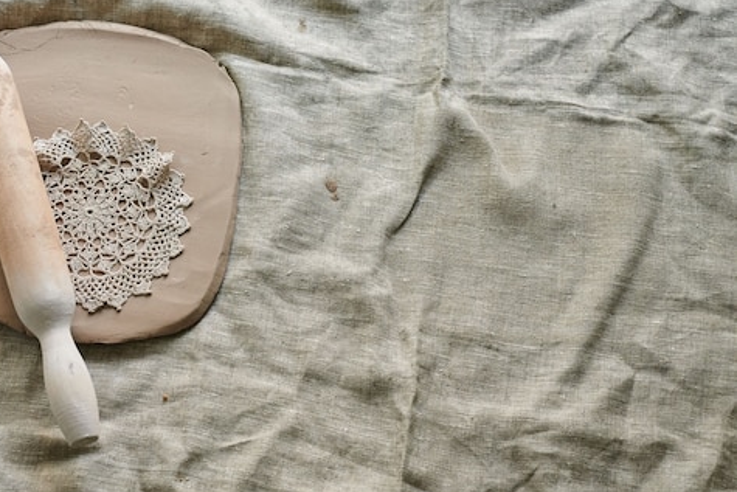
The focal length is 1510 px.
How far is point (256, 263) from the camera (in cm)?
125.4
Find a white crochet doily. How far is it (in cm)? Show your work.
Position in the image: (112, 210)
Opposite edges: (87, 123), (135, 294)
Apparent size = sqrt((135 - 87)**2 + (294 - 123)**2) = 178 px
True size ~ 14.7 cm
Depth = focal length * true size / apparent size = 1510 * 14.7 / 178 = 124.7 cm
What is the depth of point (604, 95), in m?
1.327
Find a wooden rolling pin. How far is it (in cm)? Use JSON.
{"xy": [17, 204], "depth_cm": 119.0}
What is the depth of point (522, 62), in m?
1.341
